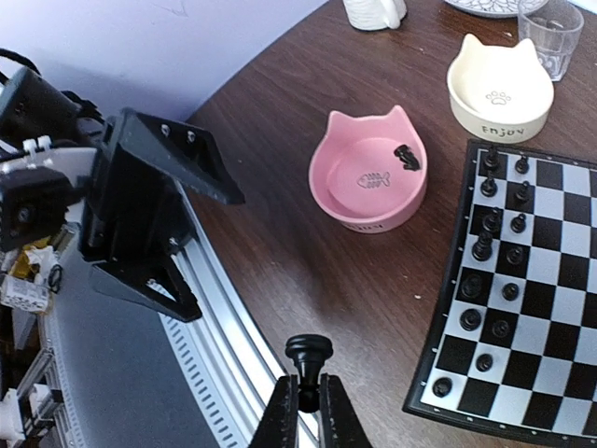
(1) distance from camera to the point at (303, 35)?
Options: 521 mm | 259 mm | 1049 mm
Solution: 521 mm
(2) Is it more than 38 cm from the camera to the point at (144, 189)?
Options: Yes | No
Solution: No
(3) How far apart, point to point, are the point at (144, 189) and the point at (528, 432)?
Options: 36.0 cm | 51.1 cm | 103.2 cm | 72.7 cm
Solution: 36.0 cm
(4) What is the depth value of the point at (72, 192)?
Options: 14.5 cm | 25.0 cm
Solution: 14.5 cm
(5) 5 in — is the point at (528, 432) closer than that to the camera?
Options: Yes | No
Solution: No
